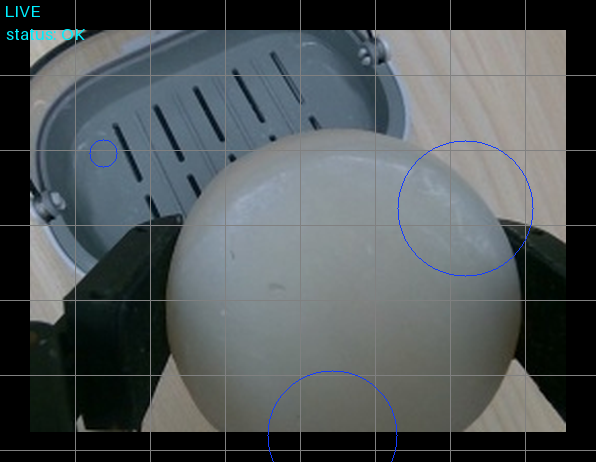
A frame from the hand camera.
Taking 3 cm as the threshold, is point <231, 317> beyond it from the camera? Yes
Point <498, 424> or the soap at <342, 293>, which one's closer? soap at <342, 293>
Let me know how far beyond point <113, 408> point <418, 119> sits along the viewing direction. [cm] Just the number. 14.4
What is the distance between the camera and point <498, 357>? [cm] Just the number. 8.0
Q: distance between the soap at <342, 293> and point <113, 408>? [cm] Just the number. 4.0
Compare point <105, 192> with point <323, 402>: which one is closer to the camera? point <323, 402>
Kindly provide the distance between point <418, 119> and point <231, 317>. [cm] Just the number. 16.8
